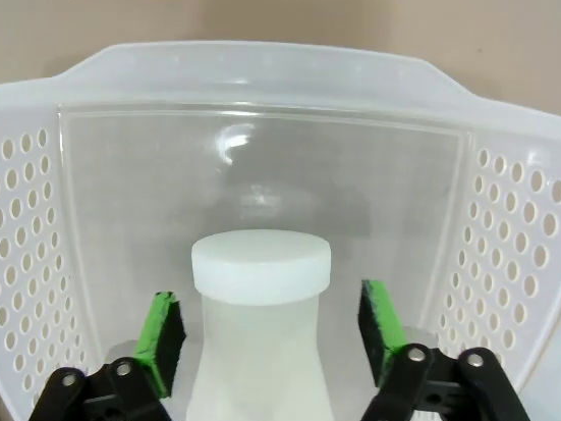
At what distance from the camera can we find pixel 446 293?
0.17 metres

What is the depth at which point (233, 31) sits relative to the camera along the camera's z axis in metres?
0.14

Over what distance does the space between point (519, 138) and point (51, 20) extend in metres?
0.20

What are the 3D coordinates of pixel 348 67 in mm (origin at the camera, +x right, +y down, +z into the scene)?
(15, -31, 77)

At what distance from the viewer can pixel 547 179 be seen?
0.350 ft

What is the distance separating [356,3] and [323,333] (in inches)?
6.43

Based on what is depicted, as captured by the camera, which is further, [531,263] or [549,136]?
[531,263]

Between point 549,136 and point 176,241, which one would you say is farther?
point 176,241

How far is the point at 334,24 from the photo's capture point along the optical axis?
0.460 ft

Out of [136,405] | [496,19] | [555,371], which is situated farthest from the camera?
[555,371]

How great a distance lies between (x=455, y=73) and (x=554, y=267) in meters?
0.10

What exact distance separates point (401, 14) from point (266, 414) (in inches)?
6.81

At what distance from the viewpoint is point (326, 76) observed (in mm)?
78

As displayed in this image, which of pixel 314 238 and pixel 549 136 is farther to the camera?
pixel 314 238

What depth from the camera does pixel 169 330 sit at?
0.12 metres

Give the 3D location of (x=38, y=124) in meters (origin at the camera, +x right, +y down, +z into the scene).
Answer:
(-0.101, -0.037, 0.129)

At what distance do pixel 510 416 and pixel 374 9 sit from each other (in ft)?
0.50

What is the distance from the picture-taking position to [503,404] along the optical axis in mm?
71

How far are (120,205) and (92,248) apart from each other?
0.096 feet

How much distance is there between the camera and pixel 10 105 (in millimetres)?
75

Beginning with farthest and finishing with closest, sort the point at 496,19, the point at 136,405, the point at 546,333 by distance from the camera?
the point at 496,19, the point at 546,333, the point at 136,405

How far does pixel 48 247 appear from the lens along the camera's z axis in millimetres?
145

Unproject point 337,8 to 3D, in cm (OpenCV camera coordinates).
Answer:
(2.5, -8.4, 13.8)
